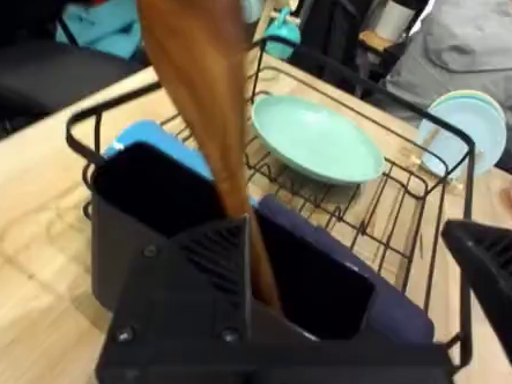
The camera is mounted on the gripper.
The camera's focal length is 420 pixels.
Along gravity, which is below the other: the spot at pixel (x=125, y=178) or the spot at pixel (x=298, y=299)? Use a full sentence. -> The one that's lower is the spot at pixel (x=298, y=299).
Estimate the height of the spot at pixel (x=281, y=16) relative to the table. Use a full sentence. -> The spot at pixel (x=281, y=16) is 4.0 in above the table.
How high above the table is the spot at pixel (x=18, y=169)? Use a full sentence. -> Relative to the table, the height of the spot at pixel (x=18, y=169) is 0.0 in.
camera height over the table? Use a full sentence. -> The lens's height over the table is 10.6 in.
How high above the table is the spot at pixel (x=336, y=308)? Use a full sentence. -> Measured up from the table, the spot at pixel (x=336, y=308) is at 3.9 in.
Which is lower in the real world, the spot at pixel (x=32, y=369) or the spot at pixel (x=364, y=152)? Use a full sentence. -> The one that's lower is the spot at pixel (x=32, y=369).
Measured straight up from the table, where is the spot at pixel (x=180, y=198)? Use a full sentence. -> Relative to the table, the height of the spot at pixel (x=180, y=198) is 4.1 in.
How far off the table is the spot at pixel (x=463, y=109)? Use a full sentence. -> Measured up from the table, the spot at pixel (x=463, y=109) is at 3.8 in.
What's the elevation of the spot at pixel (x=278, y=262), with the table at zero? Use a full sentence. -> The spot at pixel (x=278, y=262) is 4.1 in above the table.
